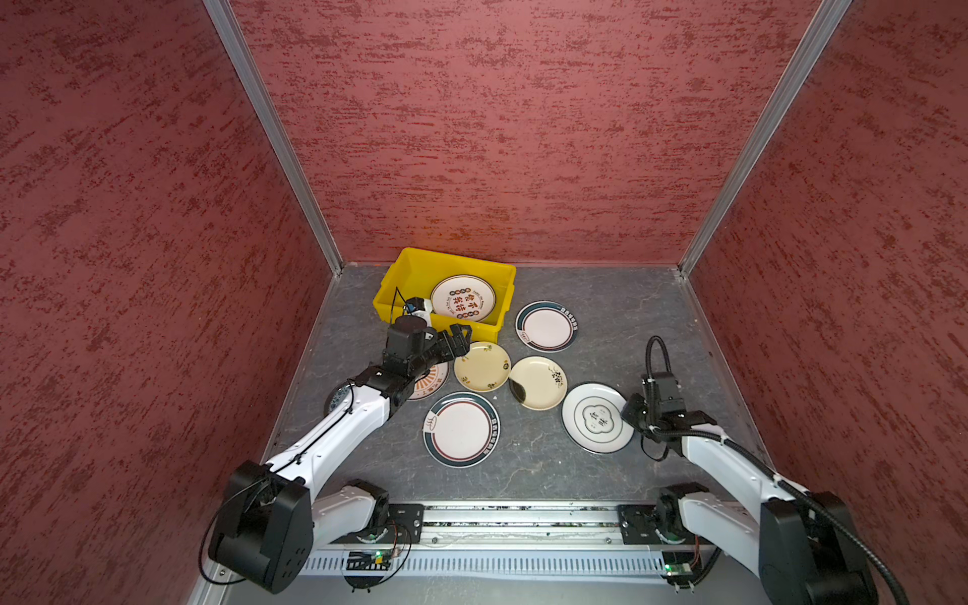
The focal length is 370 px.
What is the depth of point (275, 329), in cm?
93.8
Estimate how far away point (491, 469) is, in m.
0.828
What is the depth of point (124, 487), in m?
0.554
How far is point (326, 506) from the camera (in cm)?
53.6
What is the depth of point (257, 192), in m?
0.867
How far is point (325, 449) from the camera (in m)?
0.470
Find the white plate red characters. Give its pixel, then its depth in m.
(463, 297), 1.130 m
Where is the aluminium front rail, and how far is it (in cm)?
(447, 525), 76.3 cm
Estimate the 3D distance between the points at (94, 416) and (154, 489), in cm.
17.0
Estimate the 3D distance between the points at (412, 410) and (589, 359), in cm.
49.4
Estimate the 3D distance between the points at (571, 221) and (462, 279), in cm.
38.8
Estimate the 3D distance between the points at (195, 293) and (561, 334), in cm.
85.4
